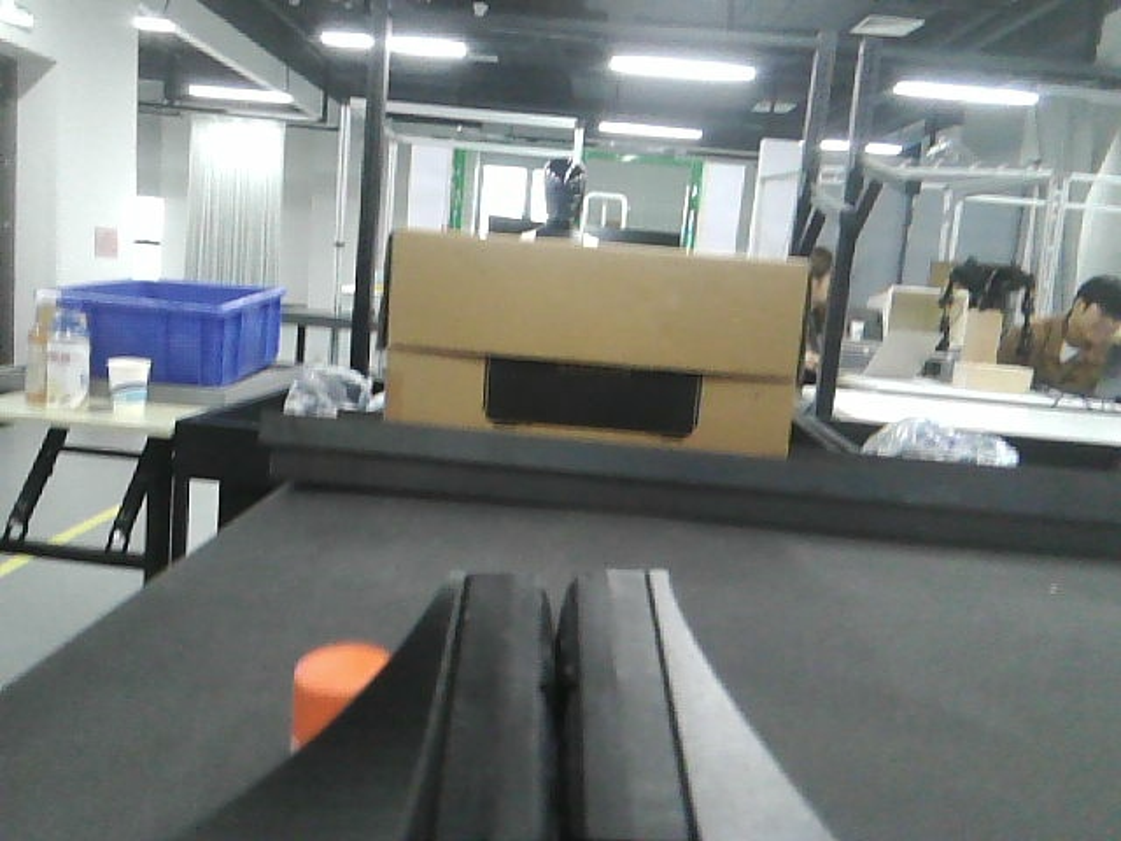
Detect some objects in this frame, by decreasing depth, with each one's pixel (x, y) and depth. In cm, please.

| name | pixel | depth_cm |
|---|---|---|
| blue plastic crate | [191, 333] | 158.0 |
| clear plastic bag | [319, 389] | 153.0 |
| white paper cup | [128, 377] | 150.1 |
| clear plastic bottle | [69, 340] | 144.6 |
| brown cardboard box | [465, 312] | 94.9 |
| orange cylinder | [328, 678] | 38.8 |

